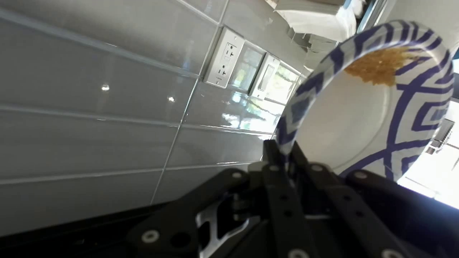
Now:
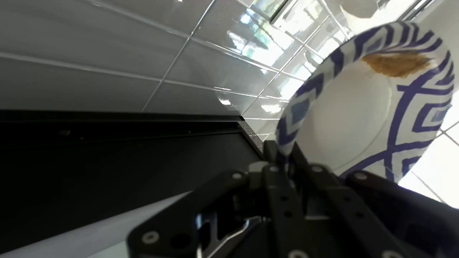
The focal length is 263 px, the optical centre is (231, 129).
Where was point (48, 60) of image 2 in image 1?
[58, 175]
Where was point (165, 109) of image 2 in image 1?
[173, 196]
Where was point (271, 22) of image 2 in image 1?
[249, 94]
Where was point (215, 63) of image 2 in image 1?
[210, 141]
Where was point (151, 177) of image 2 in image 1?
out of view
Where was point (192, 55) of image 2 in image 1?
[187, 139]
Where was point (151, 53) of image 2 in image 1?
[149, 147]
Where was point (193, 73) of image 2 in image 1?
[192, 155]
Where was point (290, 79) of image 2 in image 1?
hidden
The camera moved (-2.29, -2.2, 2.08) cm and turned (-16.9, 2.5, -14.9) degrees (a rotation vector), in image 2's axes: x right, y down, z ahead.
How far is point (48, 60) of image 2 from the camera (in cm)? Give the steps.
In image 1: (58, 175)
Lens distortion: small
Without the rotation = (58, 175) rotated by (16.9, -2.5, 14.9) degrees = (42, 48)
Shift in y = 48 - 60 = -12 px
Pixels from centre = 48 - 129 = -81 px
Depth = (focal length · move down - pixels from centre · move ahead) / shift = (263 · (-2.2) - (-81) · 2.08) / (-12) = (-578.6 - (-168.48)) / (-12) = -410.12 / (-12) = 34.2 cm
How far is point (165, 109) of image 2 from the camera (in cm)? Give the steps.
In image 1: (173, 196)
Lens distortion: small
Without the rotation = (173, 196) rotated by (16.9, -2.5, 14.9) degrees = (157, 100)
Shift in y = 100 - 109 = -9 px, too small to triangulate
Depth ≈ 59.2 cm
